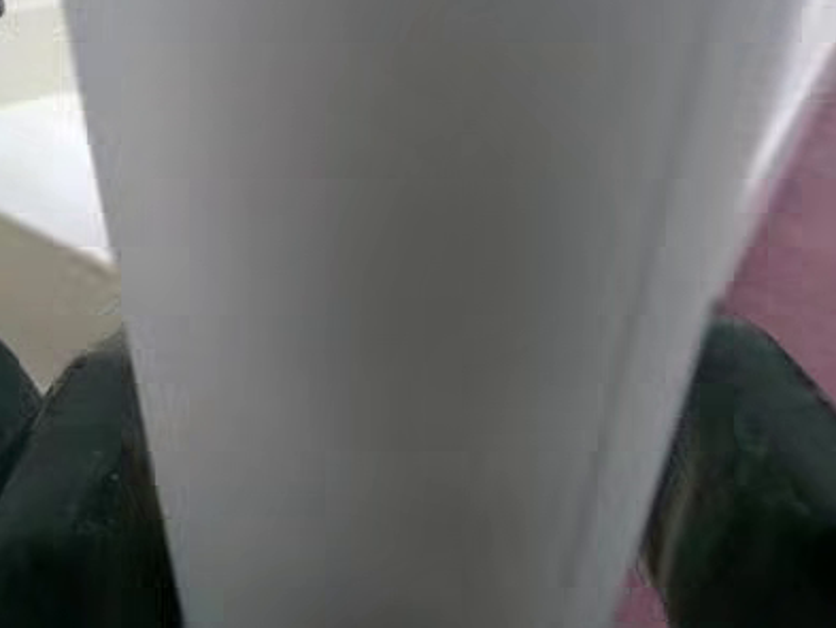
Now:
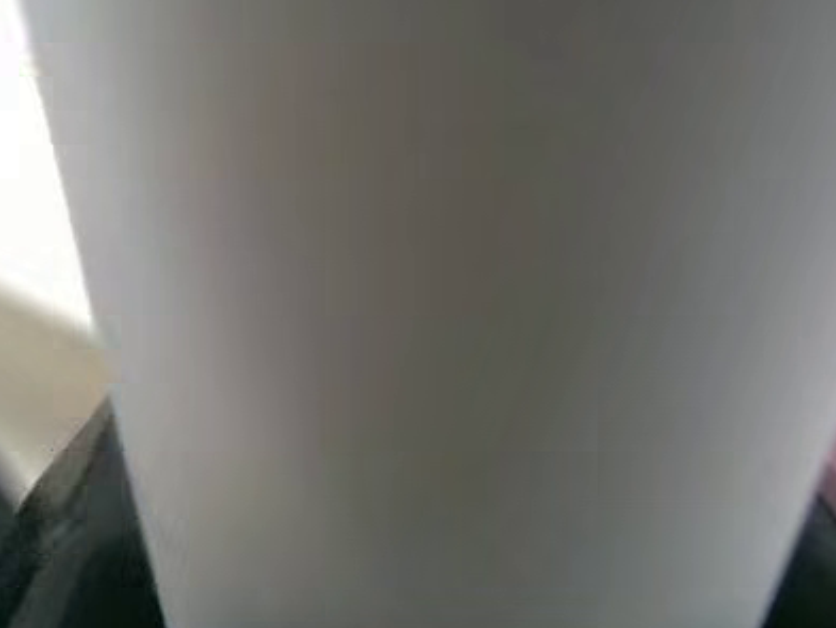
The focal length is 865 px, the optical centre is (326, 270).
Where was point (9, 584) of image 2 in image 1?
on the gripper
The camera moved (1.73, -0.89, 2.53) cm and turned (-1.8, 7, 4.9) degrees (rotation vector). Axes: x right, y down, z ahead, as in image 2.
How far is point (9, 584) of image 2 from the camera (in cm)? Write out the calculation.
Same point in image 1: it moves with the camera, so can't triangulate
Depth ≈ 6.4 cm
